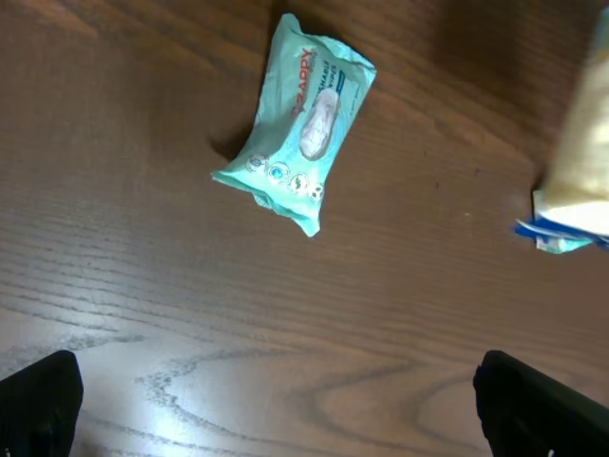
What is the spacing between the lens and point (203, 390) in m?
0.287

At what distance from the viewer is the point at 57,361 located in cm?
8.6

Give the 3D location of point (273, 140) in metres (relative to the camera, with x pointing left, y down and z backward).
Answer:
(0.019, -0.054, -0.252)

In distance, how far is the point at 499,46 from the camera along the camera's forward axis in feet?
1.087

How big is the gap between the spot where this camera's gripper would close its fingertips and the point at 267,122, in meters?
0.197

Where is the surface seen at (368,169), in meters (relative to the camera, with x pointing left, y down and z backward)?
(-0.046, -0.043, -0.307)

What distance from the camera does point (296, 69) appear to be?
25.5 cm

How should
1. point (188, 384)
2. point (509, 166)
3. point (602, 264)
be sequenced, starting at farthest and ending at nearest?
point (602, 264) → point (509, 166) → point (188, 384)

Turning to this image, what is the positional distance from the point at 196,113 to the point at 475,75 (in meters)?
0.216

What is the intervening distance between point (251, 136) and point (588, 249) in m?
0.326

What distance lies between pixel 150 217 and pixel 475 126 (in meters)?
0.255

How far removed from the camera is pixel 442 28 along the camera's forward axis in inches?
12.30

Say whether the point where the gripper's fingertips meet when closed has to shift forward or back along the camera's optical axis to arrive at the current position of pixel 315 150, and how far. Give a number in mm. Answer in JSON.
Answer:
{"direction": "forward", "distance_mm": 153}

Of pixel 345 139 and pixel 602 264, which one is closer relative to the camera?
pixel 345 139

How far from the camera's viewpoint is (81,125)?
0.240m

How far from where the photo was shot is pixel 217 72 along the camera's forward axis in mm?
263

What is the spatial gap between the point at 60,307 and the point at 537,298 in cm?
38.4

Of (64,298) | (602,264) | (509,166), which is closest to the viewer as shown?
(64,298)

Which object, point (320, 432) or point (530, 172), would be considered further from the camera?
point (530, 172)

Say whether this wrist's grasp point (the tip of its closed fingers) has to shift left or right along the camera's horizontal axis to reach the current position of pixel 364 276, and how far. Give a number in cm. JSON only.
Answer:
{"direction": "right", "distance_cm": 5.3}

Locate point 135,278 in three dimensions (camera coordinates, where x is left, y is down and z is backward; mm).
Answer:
(111, 33, -262)

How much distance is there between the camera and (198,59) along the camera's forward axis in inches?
10.14

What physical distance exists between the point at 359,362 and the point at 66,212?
0.237 meters

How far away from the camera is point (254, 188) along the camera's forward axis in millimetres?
253

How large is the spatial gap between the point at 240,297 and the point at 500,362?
0.708 ft

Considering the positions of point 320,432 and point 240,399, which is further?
point 320,432

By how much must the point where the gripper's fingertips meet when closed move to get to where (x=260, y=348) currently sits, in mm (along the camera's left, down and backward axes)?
(24, 53, -203)
